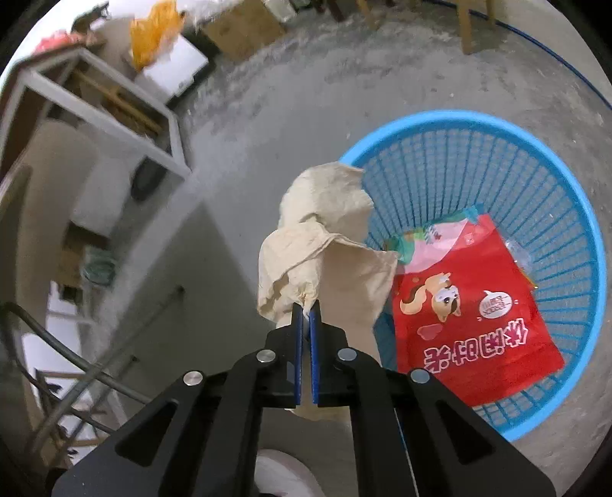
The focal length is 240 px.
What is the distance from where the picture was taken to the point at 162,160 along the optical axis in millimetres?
578

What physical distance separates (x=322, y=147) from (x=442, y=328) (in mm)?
396

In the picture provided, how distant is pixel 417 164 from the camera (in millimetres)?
179

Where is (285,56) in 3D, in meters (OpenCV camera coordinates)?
(-0.064, -0.719, 0.640)

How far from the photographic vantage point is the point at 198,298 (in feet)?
1.616

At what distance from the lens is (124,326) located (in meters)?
0.666

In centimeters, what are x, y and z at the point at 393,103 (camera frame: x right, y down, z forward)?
(18.8, -31.2, 39.4)

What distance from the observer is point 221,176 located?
56.9cm

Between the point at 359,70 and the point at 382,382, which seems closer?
the point at 382,382

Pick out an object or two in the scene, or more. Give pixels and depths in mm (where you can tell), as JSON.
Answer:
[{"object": "crumpled paper bag", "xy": [325, 244]}, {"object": "blue basket", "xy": [477, 161], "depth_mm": 163}, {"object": "red snack packet", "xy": [470, 317], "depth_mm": 163}]

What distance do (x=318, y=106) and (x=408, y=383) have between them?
57.5 cm

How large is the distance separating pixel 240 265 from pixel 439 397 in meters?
0.439

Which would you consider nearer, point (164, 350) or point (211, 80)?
point (164, 350)

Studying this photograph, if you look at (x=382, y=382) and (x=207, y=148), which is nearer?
(x=382, y=382)

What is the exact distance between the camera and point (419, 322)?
7.36 inches

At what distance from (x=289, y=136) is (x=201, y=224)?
30.3cm

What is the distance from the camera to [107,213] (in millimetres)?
853

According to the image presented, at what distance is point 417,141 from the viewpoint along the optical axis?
0.523 ft
